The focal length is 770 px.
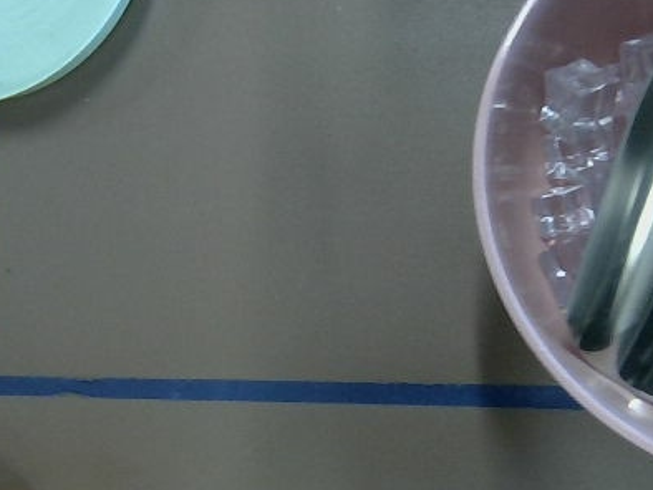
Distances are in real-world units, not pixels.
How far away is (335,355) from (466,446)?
71 millimetres

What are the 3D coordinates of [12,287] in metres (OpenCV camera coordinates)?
(-0.158, 0.021, 0.394)

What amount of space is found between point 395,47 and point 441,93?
0.105ft

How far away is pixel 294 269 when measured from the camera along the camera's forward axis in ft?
1.184

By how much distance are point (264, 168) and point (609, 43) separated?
6.44 inches

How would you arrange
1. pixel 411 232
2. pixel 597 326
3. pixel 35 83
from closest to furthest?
pixel 597 326 < pixel 411 232 < pixel 35 83

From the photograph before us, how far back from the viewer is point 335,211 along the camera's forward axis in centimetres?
35.9

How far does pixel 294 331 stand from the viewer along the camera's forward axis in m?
0.358

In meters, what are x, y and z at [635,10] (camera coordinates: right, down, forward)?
(0.118, -0.089, 0.288)

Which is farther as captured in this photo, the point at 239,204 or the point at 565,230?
the point at 239,204

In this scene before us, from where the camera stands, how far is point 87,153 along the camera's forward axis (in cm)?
39.2

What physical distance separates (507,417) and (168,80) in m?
0.230

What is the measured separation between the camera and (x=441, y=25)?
35.6 cm

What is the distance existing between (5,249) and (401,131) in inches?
8.25

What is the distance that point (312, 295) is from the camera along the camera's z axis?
0.358m

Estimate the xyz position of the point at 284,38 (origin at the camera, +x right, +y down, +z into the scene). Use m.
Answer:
(-0.020, -0.100, 0.373)

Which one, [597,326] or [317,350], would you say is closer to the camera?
[597,326]

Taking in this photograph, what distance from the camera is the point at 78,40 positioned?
39.2 cm

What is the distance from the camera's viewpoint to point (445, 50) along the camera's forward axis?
354 mm

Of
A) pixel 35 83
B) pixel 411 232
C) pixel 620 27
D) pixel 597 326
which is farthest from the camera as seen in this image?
pixel 35 83

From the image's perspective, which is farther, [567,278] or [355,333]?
[355,333]

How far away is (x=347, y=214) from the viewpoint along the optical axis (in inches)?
14.08

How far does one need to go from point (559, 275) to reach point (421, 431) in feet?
0.347
